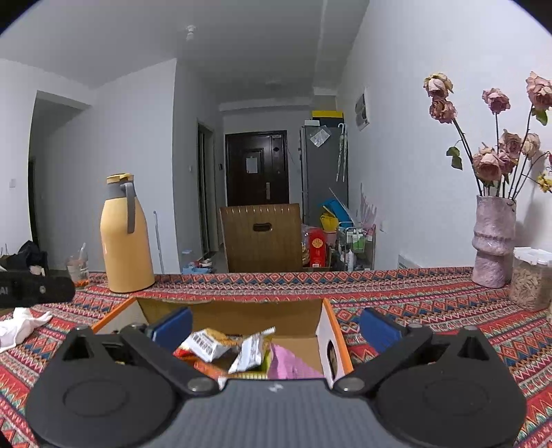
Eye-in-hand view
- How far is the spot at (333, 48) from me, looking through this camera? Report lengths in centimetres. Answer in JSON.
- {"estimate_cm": 214}
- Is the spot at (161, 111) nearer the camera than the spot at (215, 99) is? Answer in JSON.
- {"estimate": true}
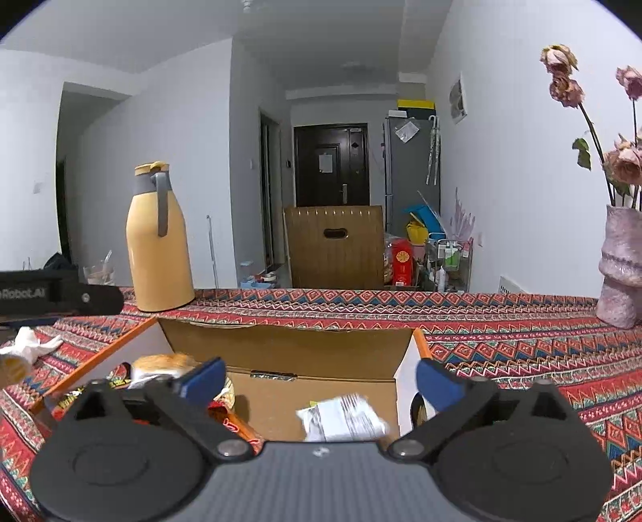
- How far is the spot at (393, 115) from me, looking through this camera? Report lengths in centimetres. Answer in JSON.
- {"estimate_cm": 256}
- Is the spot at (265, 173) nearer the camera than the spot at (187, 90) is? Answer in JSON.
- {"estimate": false}
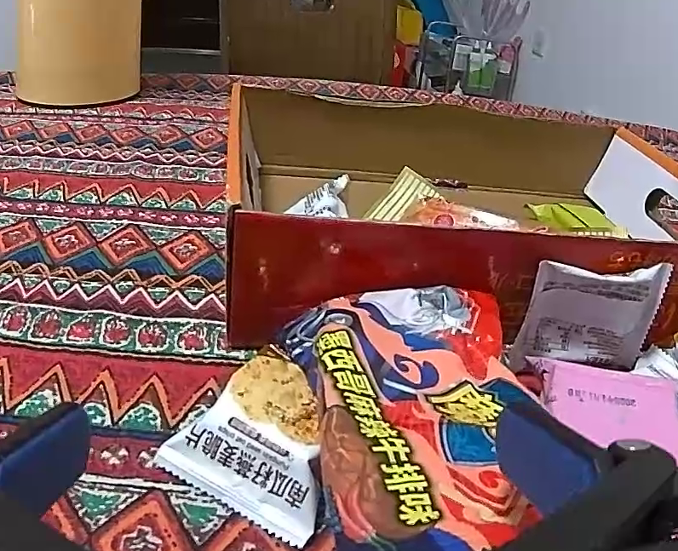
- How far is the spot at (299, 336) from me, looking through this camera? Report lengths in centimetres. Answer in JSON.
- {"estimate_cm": 25}
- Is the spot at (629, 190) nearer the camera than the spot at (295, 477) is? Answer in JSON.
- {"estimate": false}
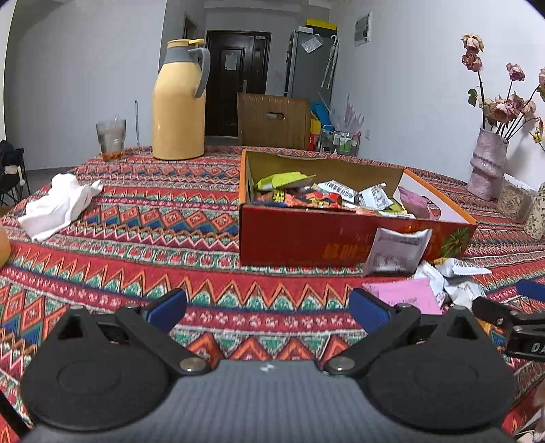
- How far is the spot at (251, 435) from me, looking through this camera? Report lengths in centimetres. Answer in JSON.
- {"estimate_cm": 4}
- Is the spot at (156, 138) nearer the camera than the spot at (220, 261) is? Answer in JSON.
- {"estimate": false}
